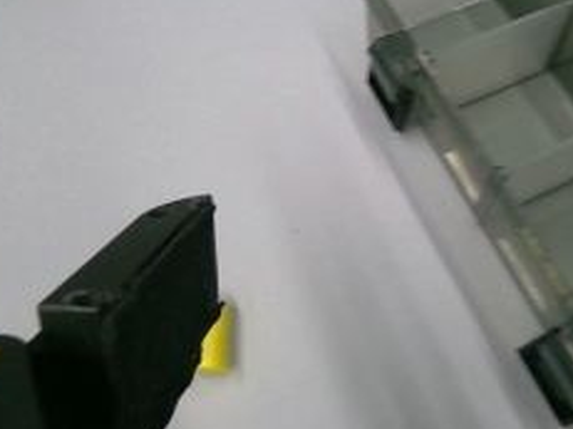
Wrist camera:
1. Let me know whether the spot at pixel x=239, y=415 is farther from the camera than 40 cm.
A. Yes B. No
B
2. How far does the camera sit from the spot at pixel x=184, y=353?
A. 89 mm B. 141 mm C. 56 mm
A
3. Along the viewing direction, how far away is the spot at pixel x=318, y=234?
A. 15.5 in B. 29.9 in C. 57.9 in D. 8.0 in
D
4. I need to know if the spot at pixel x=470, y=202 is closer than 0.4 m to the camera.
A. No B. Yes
B
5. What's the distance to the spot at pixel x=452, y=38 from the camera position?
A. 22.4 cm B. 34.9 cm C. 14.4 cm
A
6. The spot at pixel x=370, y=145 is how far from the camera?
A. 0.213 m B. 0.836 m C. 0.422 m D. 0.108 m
A
